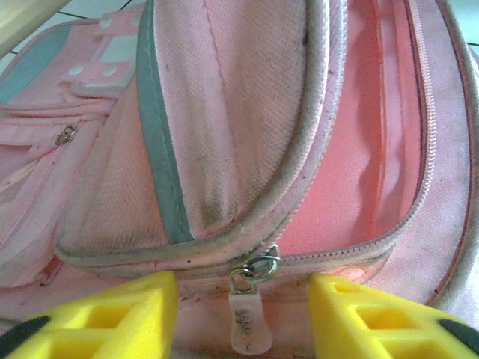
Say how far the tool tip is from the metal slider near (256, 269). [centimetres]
0.8
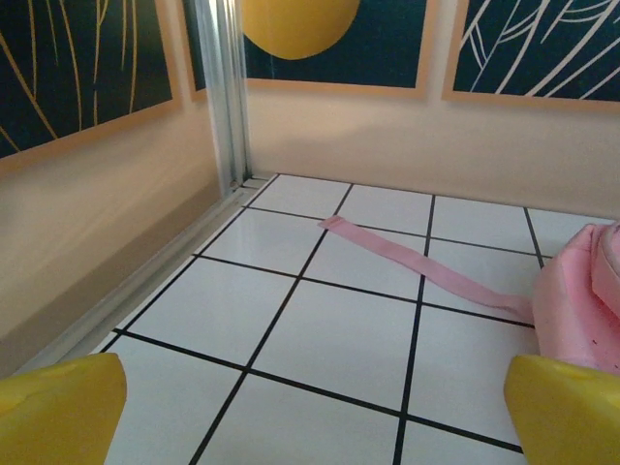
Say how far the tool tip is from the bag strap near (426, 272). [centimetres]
25.8
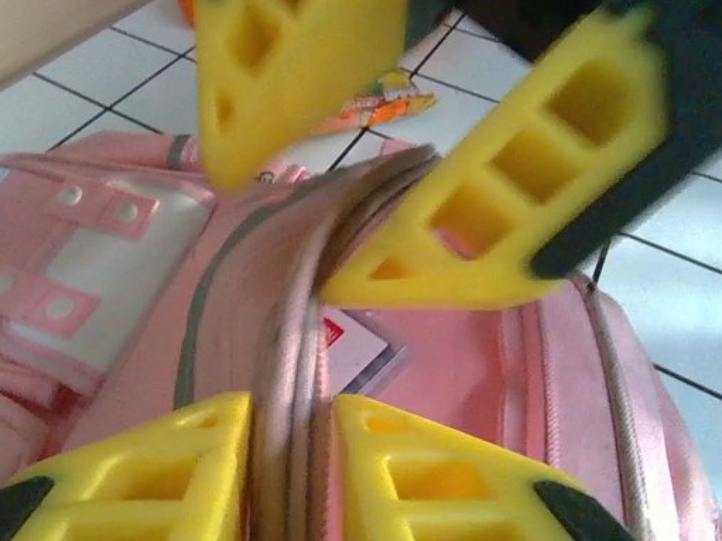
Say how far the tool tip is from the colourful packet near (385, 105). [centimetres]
39.4
